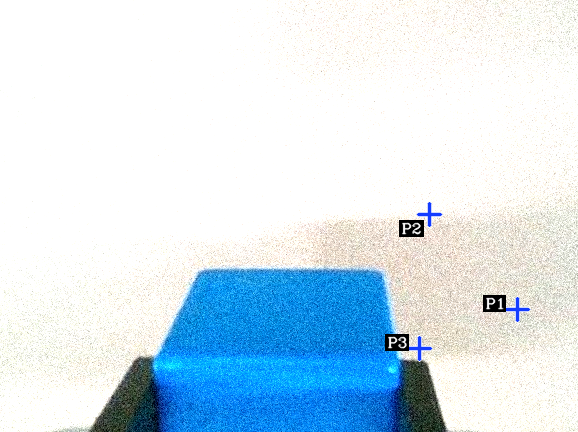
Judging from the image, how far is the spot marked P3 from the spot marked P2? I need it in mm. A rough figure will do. 50
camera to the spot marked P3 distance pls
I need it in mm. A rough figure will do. 247
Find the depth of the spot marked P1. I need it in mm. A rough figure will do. 240
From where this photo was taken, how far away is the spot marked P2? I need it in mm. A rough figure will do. 229
